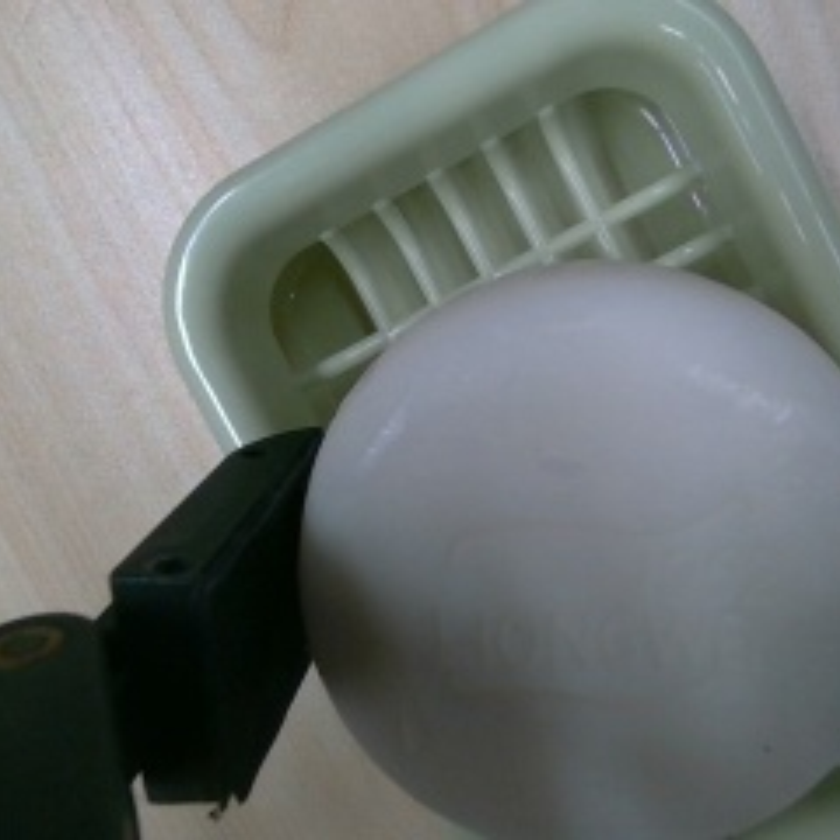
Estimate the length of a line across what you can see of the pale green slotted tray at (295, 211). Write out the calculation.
True span ≈ 8.2 cm
Opposite edges: (186, 224), (837, 221)
Span in the image = √((837 - 186)² + (224 - 221)²) = 651 px
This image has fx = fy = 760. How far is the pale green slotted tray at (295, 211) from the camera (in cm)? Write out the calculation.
Depth = focal length × true span / span in the image = 760 × 8.2 / 651 = 9.6 cm
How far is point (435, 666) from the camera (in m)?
0.072
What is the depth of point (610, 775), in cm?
7.2
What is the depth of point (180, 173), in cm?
13.0
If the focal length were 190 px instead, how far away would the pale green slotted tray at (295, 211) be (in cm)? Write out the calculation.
Depth = focal length × true span / span in the image = 190 × 8.2 / 651 = 2.4 cm
